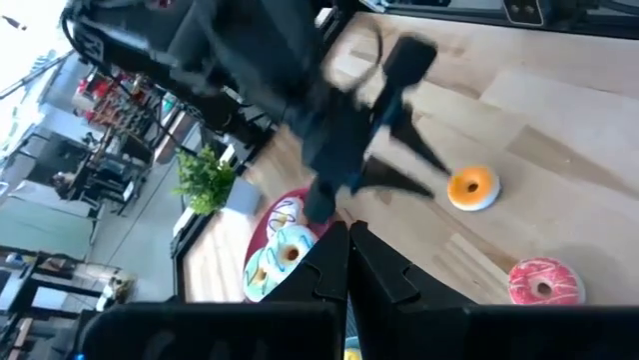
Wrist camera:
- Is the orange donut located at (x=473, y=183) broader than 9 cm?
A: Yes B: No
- B: No
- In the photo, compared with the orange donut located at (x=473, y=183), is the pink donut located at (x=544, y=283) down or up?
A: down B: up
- A: down
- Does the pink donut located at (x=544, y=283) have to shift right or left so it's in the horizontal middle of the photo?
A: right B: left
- B: left
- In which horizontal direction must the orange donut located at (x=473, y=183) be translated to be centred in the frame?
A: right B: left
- B: left
